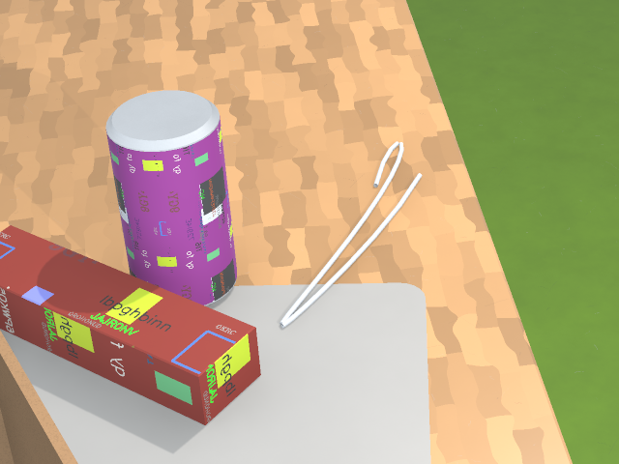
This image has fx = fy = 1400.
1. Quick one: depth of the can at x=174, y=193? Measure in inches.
31.5
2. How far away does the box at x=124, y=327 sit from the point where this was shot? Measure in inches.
30.9
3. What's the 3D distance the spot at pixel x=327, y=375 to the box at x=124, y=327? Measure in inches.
4.7
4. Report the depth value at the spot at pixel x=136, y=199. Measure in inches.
31.8
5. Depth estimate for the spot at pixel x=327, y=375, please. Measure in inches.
31.4
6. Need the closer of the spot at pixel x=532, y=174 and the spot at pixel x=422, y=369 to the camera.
spot at pixel x=422, y=369
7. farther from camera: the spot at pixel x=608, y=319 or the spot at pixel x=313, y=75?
spot at pixel x=608, y=319
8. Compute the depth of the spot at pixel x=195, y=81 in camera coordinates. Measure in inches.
43.2
